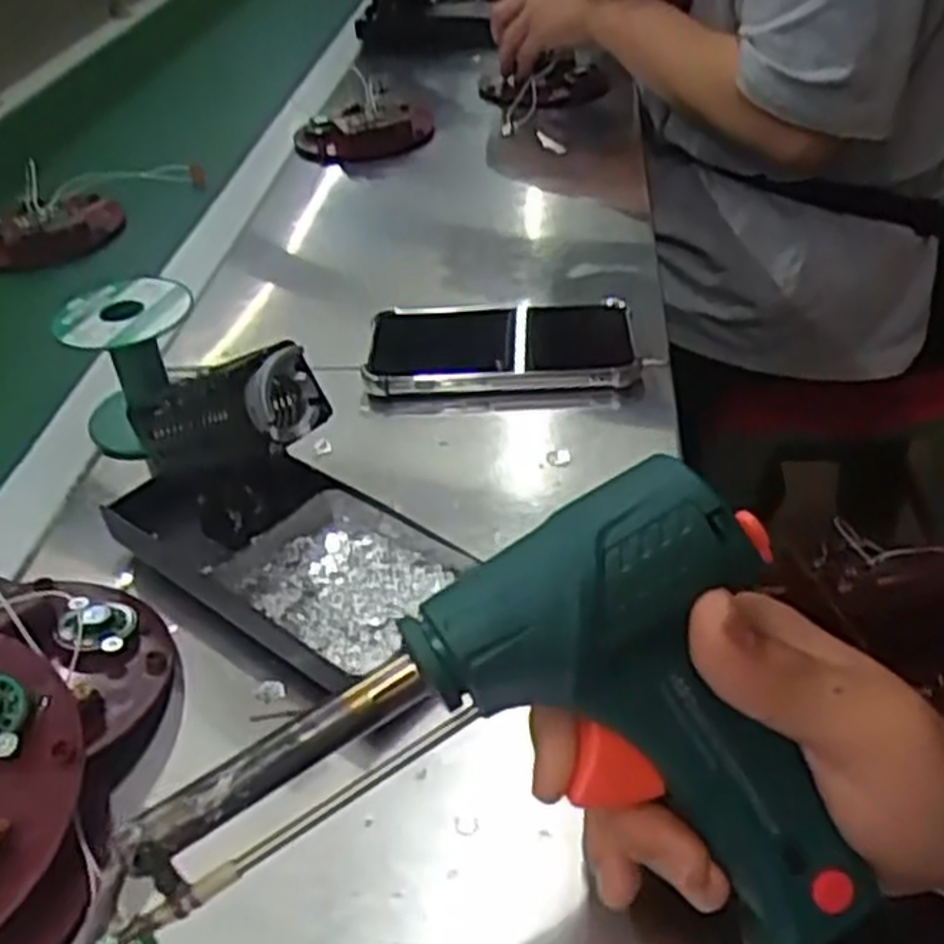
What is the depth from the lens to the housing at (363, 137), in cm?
84.0
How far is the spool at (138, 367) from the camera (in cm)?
51.0
